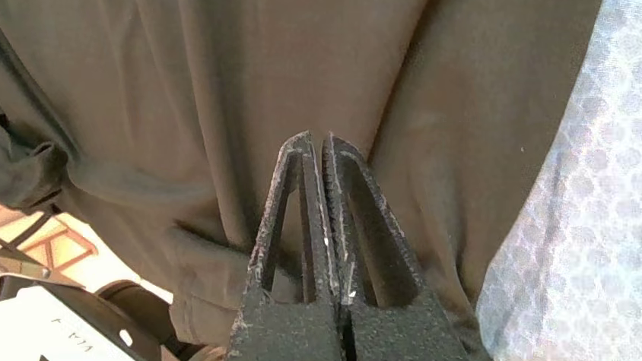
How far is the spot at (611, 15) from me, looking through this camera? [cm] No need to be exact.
about 12 centimetres
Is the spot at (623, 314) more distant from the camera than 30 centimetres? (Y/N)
N
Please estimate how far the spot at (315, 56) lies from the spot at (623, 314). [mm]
about 125 millimetres
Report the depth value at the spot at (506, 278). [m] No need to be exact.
about 0.17 metres
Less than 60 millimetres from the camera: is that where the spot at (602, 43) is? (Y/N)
N
